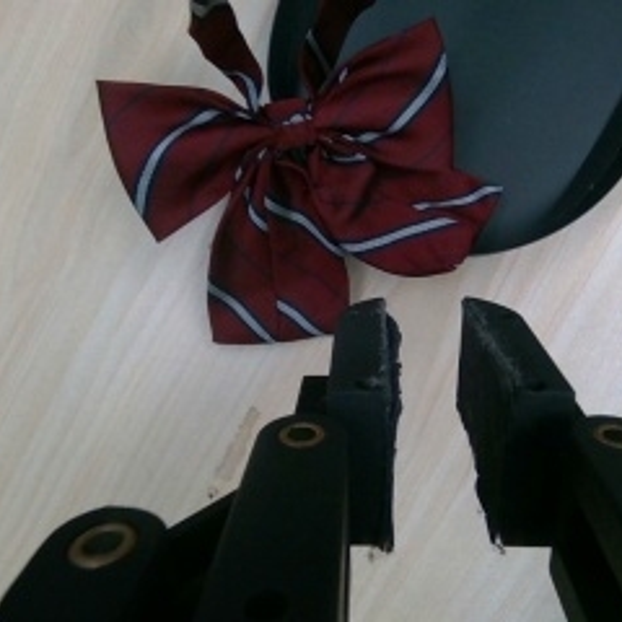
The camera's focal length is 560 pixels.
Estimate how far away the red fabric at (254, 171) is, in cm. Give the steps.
Actual size ≈ 12.7 cm
Opposite edges: (149, 227), (447, 71)
Size in the image = sqrt((447 - 149)^2 + (227 - 71)^2) = 336 px
Distance from the camera = focal length * actual size / size in the image = 560 * 12.7 / 336 = 21.2 cm
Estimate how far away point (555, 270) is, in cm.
24.5
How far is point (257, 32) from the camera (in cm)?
25.0
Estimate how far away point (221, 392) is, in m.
0.263
